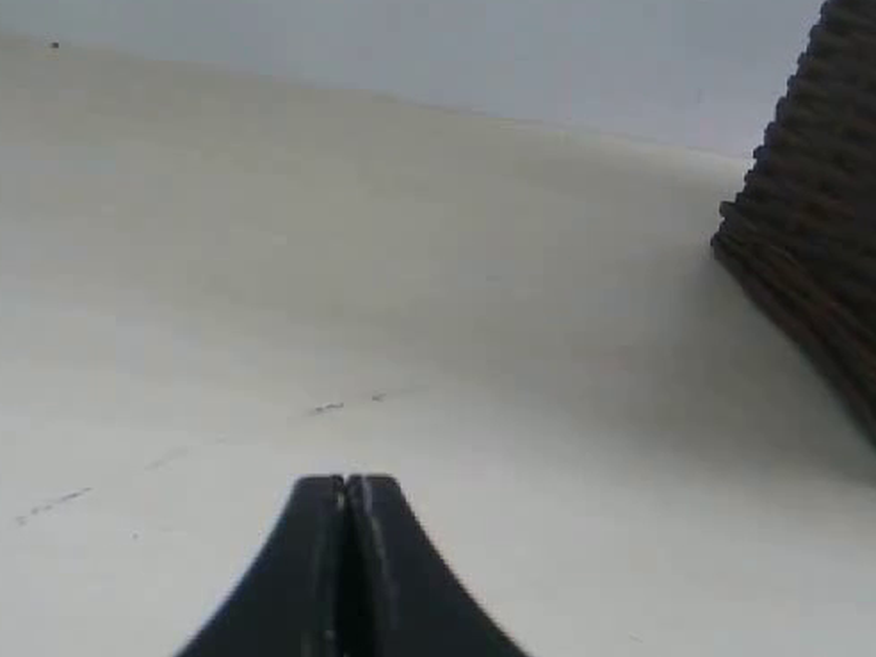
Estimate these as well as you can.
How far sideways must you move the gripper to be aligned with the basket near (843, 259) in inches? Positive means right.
+10.3
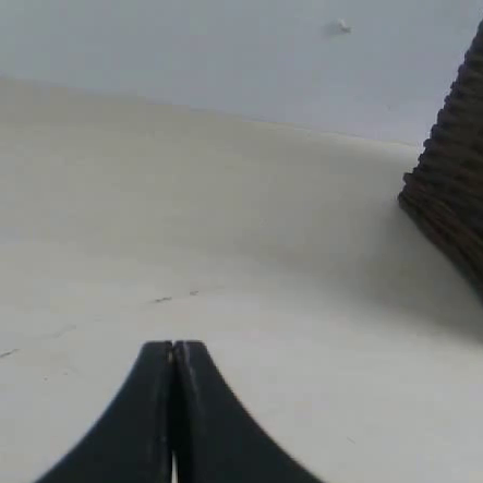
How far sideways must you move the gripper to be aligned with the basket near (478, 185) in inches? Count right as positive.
+10.1
